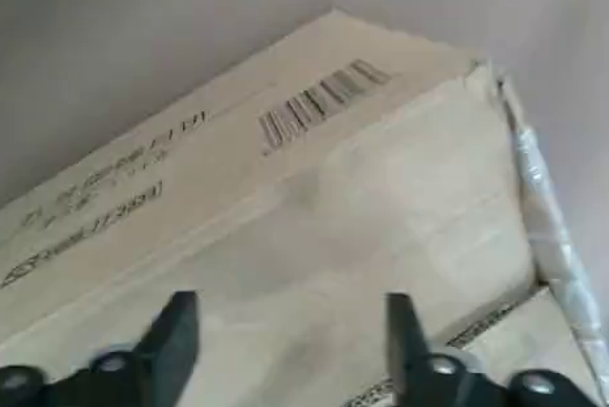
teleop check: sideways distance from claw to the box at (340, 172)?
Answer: right 1.4 centimeters
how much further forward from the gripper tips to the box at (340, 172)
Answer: 1.0 centimeters
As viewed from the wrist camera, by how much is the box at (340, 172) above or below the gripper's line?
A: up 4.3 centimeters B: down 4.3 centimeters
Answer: A: up 4.3 centimeters
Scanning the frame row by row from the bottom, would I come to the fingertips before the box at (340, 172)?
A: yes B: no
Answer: A: yes
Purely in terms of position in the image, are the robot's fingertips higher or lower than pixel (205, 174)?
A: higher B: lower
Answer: B: lower
